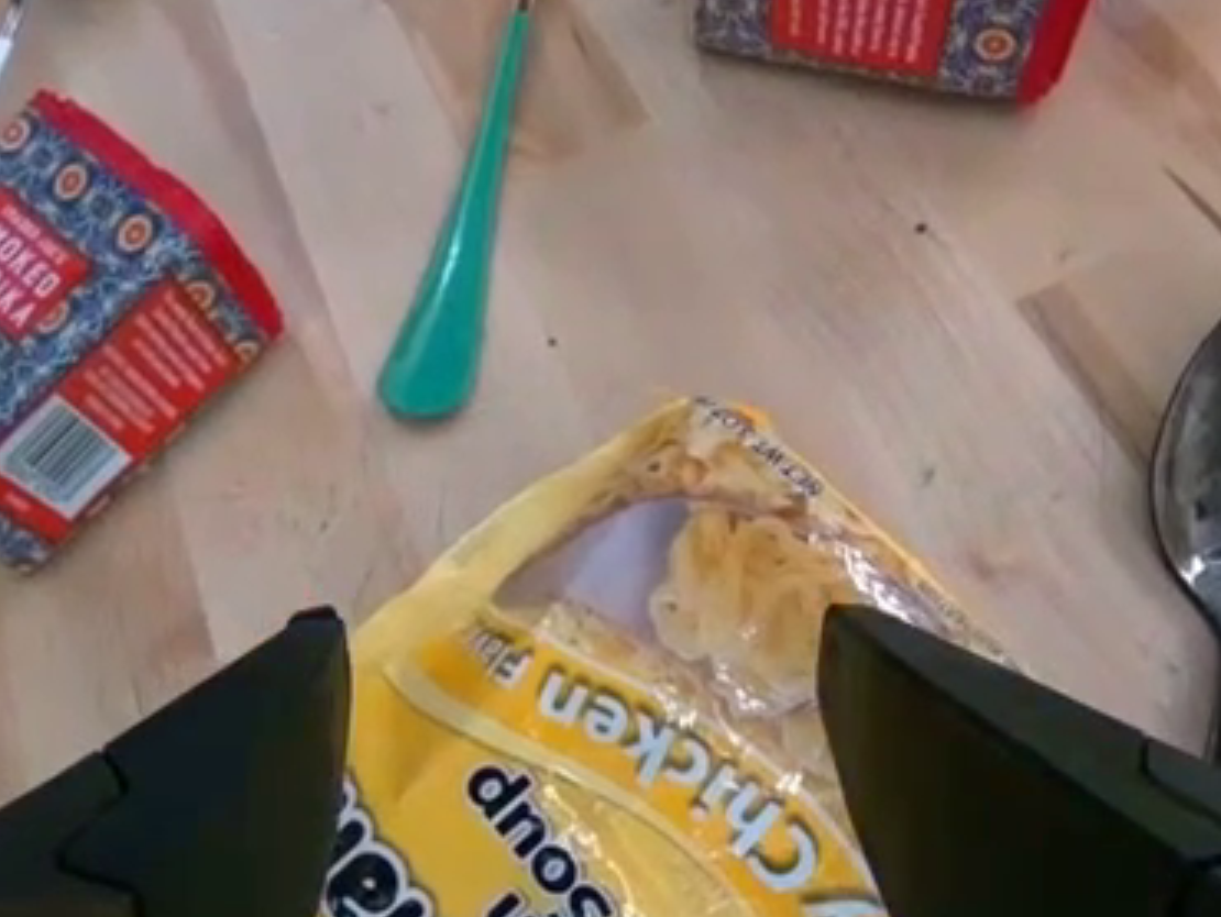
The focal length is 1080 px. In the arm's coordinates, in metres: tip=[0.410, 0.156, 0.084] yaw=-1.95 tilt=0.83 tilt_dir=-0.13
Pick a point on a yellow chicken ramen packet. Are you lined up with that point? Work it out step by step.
Yellow chicken ramen packet: pixel (681, 760)
Where the gripper would land if lowered straight down: (671, 764)
Gap right in the image ≈ 0.002 m
Gap up in the image ≈ 0.001 m
Image right, in the arm's axes = (cos(yaw), sin(yaw)) = (cos(-1.95), sin(-1.95)) = (-0.370, -0.929)
Image up, in the arm's axes = (-sin(yaw), cos(yaw)) = (0.929, -0.370)
Move = gap right × image right + gap up × image up = 0.002 × (-0.370, -0.929) + 0.001 × (0.929, -0.370) = (0.000, -0.002) m
Target = tip + move = (0.410, 0.156) + (0.000, -0.002) = (0.410, 0.154) m
Distance to move = √(0.000² + (-0.002)²) = 0.002 m
Lined up (within 0.02 m)? 0.002 < 0.02, so yes
